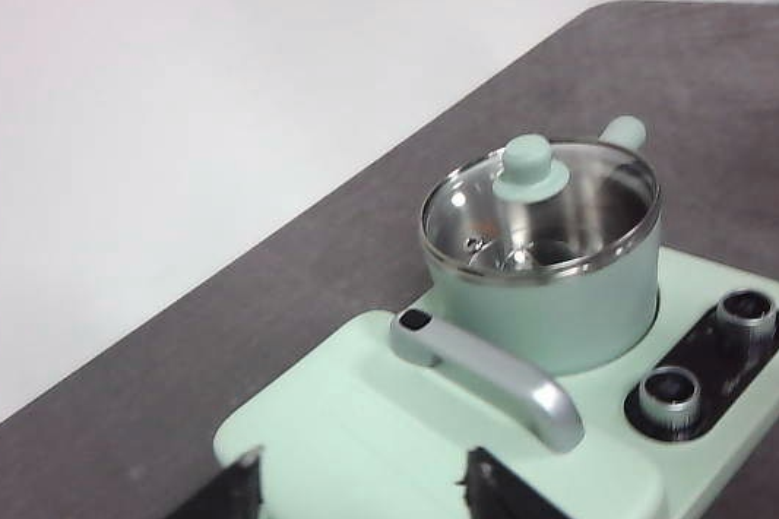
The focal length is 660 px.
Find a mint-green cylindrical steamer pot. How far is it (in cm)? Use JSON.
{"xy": [542, 231], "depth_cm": 43.6}
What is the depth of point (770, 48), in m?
0.796
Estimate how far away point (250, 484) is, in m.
0.111
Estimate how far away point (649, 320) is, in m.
0.446
